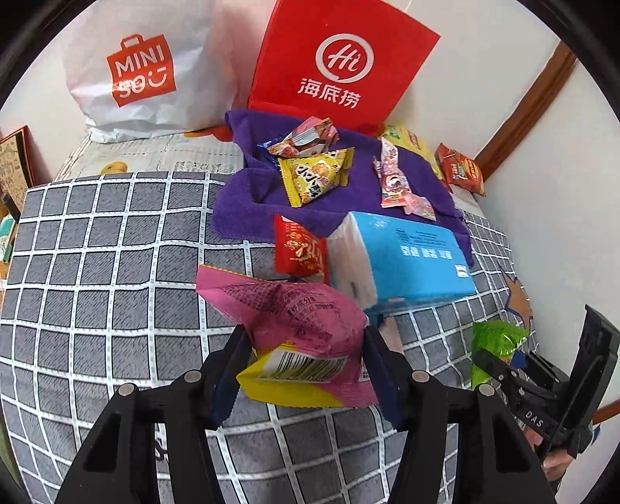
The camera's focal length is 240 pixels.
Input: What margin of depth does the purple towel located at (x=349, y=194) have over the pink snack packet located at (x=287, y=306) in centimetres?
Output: 19.5 centimetres.
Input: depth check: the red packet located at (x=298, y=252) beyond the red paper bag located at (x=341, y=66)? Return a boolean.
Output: False
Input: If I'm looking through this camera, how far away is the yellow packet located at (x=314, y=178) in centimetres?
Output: 24.5 centimetres.
